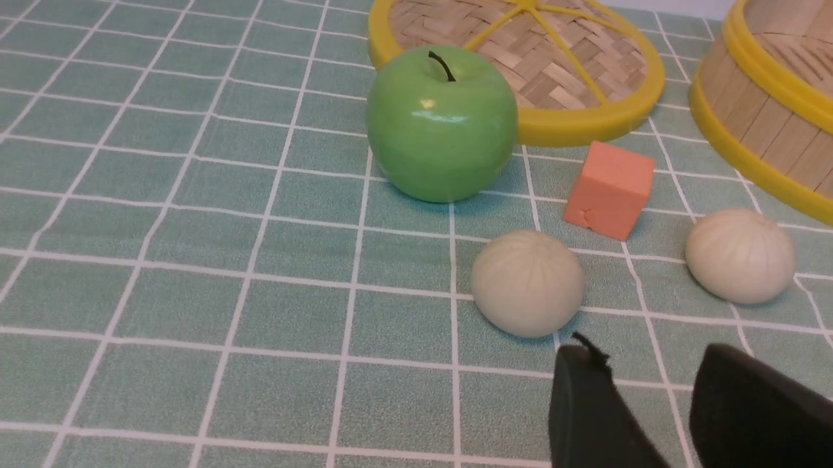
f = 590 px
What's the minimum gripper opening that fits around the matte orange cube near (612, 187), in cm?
3.7 cm

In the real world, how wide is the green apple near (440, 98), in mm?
76 mm

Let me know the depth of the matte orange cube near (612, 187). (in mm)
304 mm

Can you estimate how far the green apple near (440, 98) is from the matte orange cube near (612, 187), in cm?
10.1 cm

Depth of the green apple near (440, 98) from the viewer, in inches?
11.0 in

